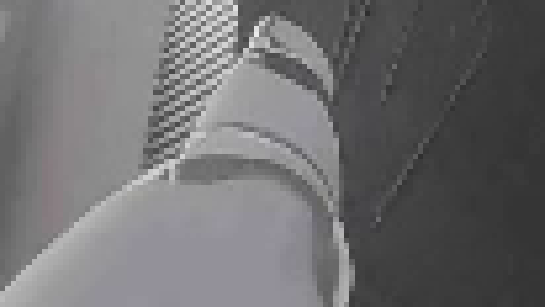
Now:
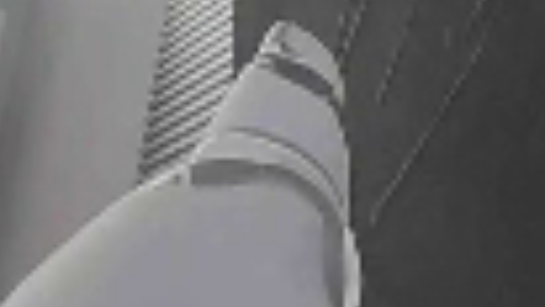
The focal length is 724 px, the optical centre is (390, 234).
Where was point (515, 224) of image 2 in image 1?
[519, 224]
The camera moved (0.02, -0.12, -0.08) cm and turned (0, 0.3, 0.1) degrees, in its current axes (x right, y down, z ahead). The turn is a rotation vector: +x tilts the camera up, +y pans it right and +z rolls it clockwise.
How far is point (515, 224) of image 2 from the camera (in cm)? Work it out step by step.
Match in image 1: (519, 224)
Lens distortion: small
Without the rotation = (519, 224) rotated by (0, -0.3, -0.1) degrees = (515, 224)
Shift in x = 515 - 515 = 0 px, too small to triangulate
Depth by eye ~ 80.5 cm
